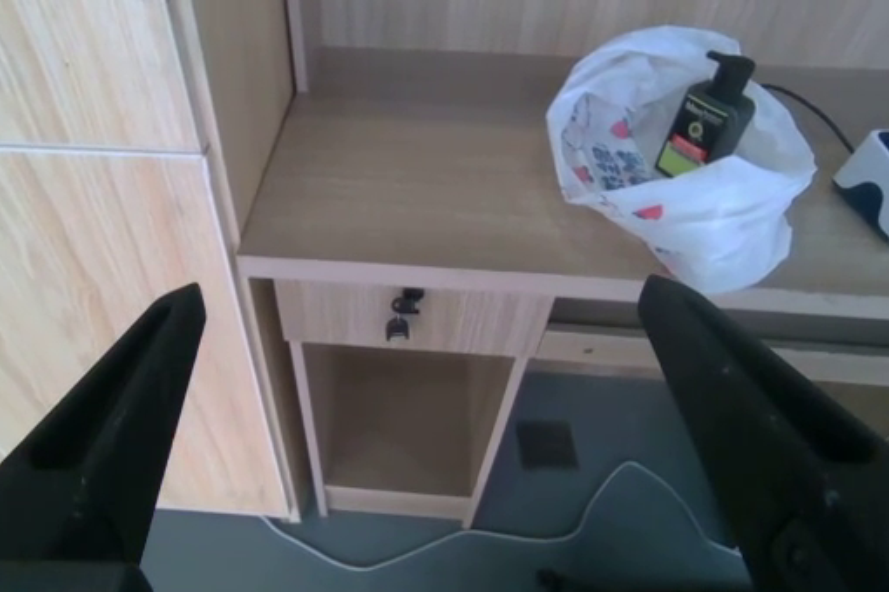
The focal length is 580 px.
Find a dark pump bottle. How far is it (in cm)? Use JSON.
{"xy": [717, 110], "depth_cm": 54.2}
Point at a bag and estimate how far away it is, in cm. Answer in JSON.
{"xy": [705, 216], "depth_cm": 47.1}
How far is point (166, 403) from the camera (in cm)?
11.0
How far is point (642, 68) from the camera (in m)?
0.634
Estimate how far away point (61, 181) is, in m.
0.478
